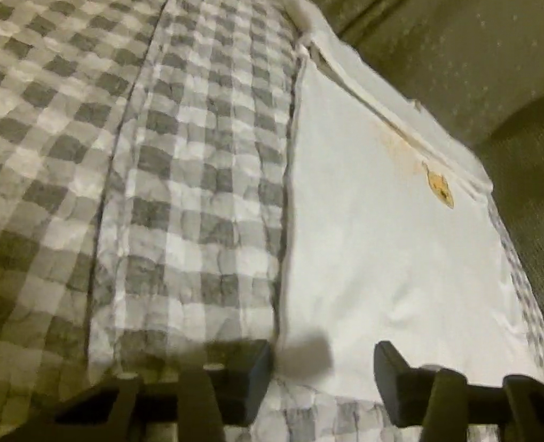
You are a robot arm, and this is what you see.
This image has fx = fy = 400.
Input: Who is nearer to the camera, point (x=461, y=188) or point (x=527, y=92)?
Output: point (x=461, y=188)
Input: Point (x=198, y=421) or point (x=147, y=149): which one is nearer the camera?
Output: point (x=198, y=421)
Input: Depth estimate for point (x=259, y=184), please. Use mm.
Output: 220 millimetres
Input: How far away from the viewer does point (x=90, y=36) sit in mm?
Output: 221 millimetres
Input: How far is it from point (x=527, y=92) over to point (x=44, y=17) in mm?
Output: 2399 millimetres
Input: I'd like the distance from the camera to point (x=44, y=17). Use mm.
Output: 204 millimetres
